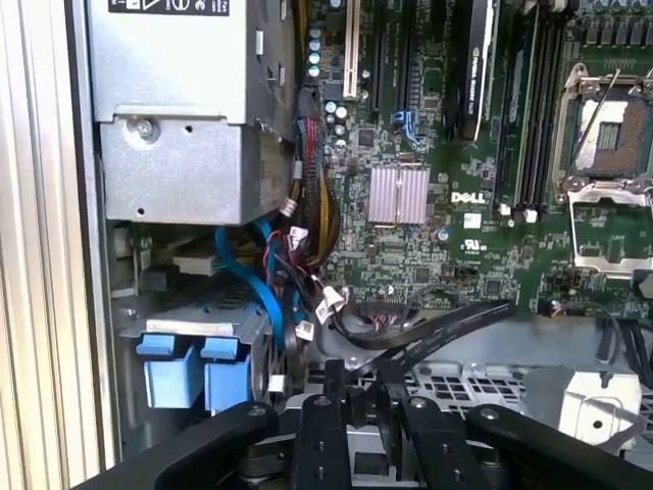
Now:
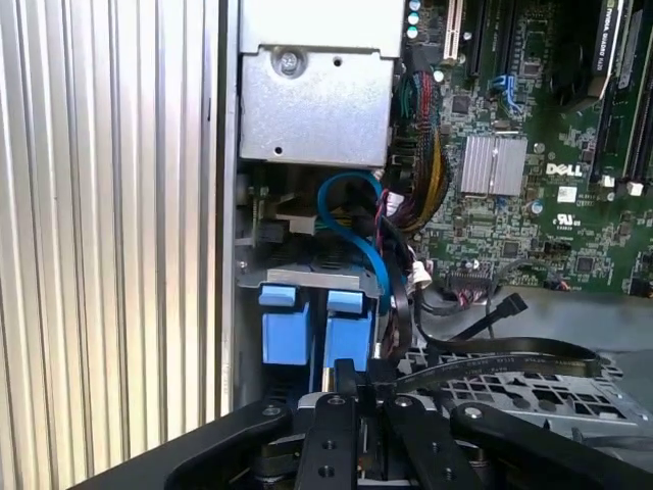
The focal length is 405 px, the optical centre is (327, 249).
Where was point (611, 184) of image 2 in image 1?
[507, 212]
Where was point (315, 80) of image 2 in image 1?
[170, 145]
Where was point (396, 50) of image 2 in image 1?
[242, 117]
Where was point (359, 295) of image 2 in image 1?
[234, 341]
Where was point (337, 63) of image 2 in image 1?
[189, 130]
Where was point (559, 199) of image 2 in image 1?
[465, 225]
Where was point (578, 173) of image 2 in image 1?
[481, 200]
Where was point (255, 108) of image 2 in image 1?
[116, 173]
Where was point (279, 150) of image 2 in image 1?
[141, 211]
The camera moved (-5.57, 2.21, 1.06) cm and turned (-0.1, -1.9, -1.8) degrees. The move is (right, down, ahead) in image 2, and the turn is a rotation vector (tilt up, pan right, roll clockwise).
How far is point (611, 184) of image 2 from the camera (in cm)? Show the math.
Same point in image 1: (507, 212)
Lens distortion: small
Without the rotation = (507, 212) rotated by (0.1, 1.9, 1.8) degrees = (524, 217)
Parallax in x = 524 - 611 = -87 px
Pixels from centre = 524 - 327 = 197 px
Depth = (focal length * move right - pixels from centre * move ahead) / parallax = (405 * (-5.57) - 197 * 1.06) / (-87) = (-2255.85 - 208.82) / (-87) = -2464.67 / (-87) = 28.3 cm
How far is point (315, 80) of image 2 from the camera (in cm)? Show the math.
Same point in image 1: (170, 145)
Lens distortion: small
Without the rotation = (170, 145) rotated by (0.1, 1.9, 1.8) degrees = (188, 141)
Parallax in x = 188 - 315 = -127 px
Pixels from centre = 188 - 327 = -139 px
Depth = (focal length * move right - pixels from centre * move ahead) / parallax = (405 * (-5.57) - (-139) * 1.06) / (-127) = (-2255.85 - (-147.34)) / (-127) = -2108.51 / (-127) = 16.6 cm
